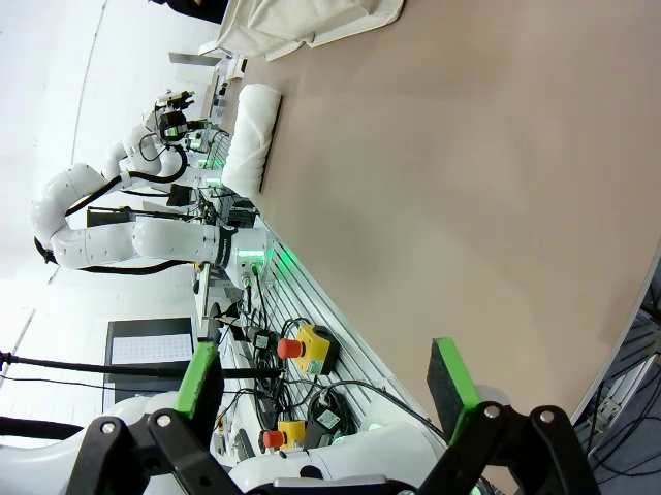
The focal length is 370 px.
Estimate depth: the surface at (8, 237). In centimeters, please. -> 421.8
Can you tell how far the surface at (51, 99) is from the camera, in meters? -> 4.182
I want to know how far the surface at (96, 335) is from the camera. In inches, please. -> 130.2
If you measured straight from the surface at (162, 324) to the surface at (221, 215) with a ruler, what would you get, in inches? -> 36.0
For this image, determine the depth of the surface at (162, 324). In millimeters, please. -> 1354
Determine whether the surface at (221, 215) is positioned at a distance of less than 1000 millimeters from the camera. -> No.
